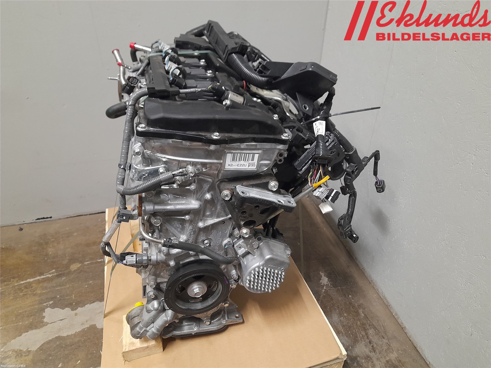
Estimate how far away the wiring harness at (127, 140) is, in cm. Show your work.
Edge pixels: (142, 88), (120, 205)
Actual span ≈ 21.4 cm
Span in the image = √((142 - 120)² + (205 - 88)²) = 119 px
Focal length ≈ 350 px
Distance from the camera = focal length × actual span / span in the image = 350 × 21.4 / 119 = 62.9 cm
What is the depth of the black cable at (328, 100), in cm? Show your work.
Edge pixels: (333, 86), (323, 117)
Actual span ≈ 6.8 cm
Span in the image = √((333 - 323)² + (117 - 86)²) = 33 px
Distance from the camera = focal length × actual span / span in the image = 350 × 6.8 / 33 = 72.1 cm
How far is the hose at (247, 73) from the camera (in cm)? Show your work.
Edge pixels: (228, 56), (271, 89)
Actual span ≈ 12.5 cm
Span in the image = √((271 - 228)² + (89 - 56)²) = 54 px
Distance from the camera = focal length × actual span / span in the image = 350 × 12.5 / 54 = 81.0 cm
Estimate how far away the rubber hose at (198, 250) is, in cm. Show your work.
Edge pixels: (163, 240), (234, 261)
Actual span ≈ 15.3 cm
Span in the image = √((234 - 163)² + (261 - 240)²) = 74 px
Distance from the camera = focal length × actual span / span in the image = 350 × 15.3 / 74 = 72.4 cm
